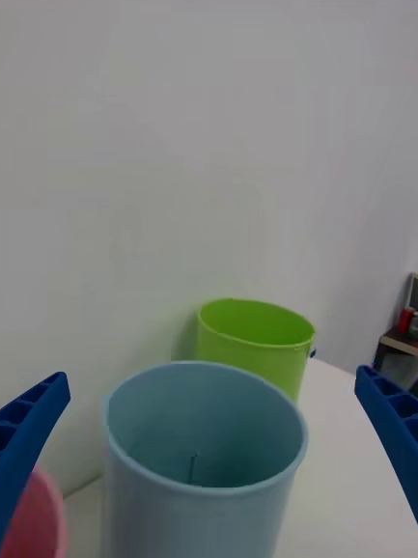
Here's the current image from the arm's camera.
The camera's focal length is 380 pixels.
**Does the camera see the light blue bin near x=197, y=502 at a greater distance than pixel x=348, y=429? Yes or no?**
No.

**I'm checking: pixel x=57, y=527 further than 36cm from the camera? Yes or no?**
No.

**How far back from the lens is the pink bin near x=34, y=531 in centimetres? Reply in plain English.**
24.3cm.

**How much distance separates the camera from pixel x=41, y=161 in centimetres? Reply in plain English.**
That's 33.6cm.

